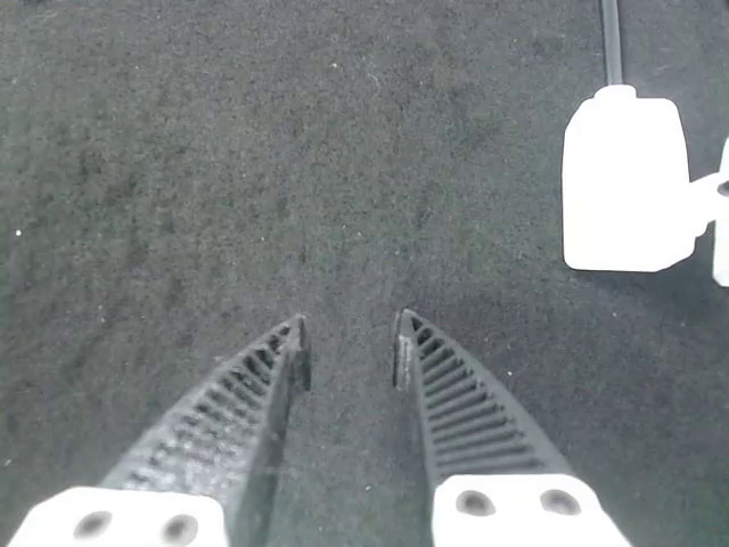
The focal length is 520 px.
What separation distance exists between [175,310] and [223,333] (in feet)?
0.059

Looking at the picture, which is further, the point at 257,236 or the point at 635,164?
the point at 257,236

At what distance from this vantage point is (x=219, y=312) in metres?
0.165

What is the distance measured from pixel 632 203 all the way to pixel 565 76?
0.182ft

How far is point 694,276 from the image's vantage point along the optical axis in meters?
0.151

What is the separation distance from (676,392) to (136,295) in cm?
16.5

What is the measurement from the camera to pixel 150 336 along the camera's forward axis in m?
0.166

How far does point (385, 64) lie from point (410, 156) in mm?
36

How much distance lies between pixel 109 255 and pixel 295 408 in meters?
0.081

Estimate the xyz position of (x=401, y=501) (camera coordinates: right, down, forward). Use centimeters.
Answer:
(1.2, 6.6, 14.6)

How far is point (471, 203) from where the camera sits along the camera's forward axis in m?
0.164

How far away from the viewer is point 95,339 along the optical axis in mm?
168

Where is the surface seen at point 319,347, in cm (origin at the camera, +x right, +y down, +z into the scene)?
(-1.2, 2.5, 15.9)

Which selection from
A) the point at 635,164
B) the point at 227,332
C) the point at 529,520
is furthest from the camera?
the point at 227,332

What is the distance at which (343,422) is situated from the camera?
153 mm

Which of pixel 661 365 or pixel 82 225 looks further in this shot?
pixel 82 225

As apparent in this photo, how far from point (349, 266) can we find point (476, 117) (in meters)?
0.065

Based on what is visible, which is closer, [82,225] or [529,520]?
[529,520]

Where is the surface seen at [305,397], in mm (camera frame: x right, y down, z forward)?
(-16, 39, 156)

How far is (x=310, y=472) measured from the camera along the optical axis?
151mm

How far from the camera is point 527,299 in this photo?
15.5cm

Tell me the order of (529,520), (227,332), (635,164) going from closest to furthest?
(529,520) → (635,164) → (227,332)

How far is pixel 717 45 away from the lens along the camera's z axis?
0.167 metres
